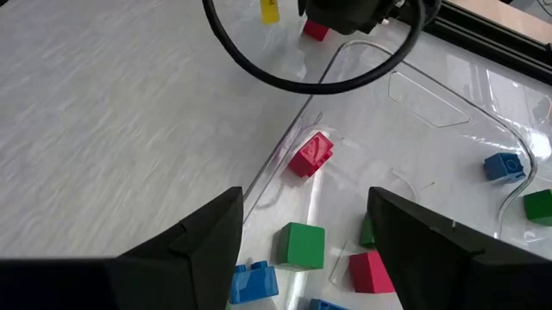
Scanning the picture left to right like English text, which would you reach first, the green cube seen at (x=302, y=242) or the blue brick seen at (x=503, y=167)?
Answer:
the green cube
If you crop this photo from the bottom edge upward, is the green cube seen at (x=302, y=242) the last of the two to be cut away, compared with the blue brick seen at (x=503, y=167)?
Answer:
no
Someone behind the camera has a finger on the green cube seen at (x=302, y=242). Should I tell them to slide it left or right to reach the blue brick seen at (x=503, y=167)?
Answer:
right
